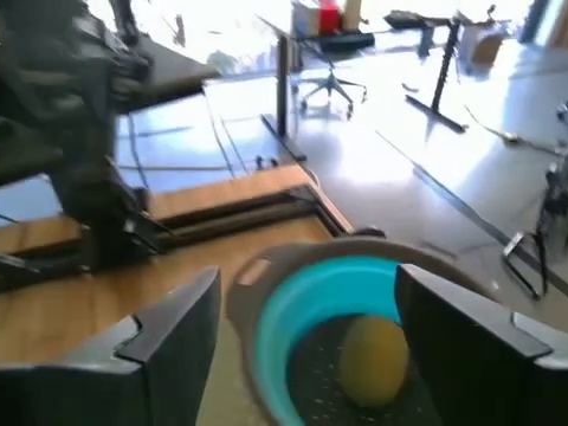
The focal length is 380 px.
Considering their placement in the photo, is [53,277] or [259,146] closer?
[53,277]

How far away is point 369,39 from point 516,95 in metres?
1.647

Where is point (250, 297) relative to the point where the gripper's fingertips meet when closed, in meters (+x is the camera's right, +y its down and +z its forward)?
(-0.034, 0.045, 0.179)

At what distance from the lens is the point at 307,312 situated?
332 millimetres

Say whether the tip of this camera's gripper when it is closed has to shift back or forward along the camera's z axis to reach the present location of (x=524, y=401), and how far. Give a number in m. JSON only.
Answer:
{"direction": "back", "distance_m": 0.050}

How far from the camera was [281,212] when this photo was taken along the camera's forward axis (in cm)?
74.1

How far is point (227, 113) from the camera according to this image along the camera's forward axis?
3.106 metres

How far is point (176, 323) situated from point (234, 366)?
0.951ft

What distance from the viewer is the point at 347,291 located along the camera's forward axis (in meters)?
0.343

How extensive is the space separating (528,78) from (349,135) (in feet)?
7.499

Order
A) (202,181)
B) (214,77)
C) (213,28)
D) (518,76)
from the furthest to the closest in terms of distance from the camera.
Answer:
(518,76) → (213,28) → (202,181) → (214,77)

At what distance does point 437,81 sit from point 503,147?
0.768 metres

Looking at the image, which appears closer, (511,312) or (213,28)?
(511,312)

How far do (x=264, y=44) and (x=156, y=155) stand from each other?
1658mm

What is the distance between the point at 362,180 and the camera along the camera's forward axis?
2.397m

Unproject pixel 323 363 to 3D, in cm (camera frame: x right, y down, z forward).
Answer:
(3.4, 12.8, 32.7)

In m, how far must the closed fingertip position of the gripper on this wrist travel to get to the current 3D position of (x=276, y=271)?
0.210

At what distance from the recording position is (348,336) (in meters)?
0.338

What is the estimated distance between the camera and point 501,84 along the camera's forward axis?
3.664m

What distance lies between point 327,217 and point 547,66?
15.077 ft

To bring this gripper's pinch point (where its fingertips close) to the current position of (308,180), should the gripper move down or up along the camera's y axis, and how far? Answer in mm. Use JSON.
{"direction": "up", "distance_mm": 88}

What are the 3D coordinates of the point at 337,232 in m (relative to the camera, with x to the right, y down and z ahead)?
(0.096, 0.035, 0.686)

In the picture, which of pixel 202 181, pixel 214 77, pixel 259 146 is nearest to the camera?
pixel 214 77

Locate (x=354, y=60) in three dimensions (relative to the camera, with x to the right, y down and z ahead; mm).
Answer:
(684, -1483, 3734)

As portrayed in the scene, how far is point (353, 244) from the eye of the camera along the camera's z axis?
1.113 feet

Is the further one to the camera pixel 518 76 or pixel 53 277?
pixel 518 76

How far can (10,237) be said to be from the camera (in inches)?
26.76
